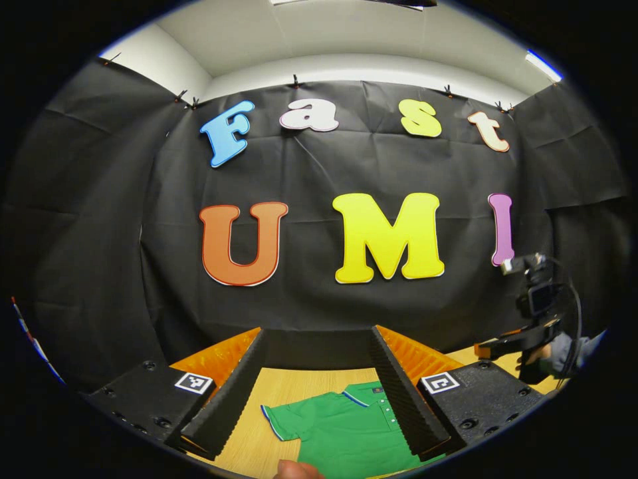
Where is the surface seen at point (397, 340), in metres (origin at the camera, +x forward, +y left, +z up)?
(0.119, -0.051, -0.076)

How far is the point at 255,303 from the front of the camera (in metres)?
0.58

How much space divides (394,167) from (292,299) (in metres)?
0.58

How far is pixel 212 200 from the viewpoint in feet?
2.24

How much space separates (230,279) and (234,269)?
0.113 ft

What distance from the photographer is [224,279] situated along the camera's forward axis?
23.63 inches

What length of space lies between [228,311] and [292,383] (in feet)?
1.03

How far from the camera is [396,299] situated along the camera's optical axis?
1.794 ft

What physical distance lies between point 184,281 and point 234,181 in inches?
16.97

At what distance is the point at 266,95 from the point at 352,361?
4.236 feet

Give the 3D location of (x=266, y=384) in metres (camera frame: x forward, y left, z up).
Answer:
(0.451, 0.151, -0.461)

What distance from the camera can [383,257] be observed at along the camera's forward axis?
22.57 inches

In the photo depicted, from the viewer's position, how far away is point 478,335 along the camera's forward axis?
0.53m

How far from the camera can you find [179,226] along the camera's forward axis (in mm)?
636

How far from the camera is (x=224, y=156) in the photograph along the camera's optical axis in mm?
738

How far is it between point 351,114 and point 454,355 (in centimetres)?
109.0

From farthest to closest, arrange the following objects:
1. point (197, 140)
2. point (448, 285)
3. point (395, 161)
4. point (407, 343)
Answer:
point (197, 140)
point (395, 161)
point (448, 285)
point (407, 343)

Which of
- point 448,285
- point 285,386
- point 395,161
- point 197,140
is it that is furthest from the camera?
point 197,140

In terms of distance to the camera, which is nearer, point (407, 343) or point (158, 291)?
point (407, 343)

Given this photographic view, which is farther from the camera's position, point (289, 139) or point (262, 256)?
point (289, 139)

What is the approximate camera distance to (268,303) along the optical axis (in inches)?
22.73

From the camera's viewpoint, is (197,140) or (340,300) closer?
(340,300)

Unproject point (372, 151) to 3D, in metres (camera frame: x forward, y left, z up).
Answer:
(0.678, -0.188, 0.355)
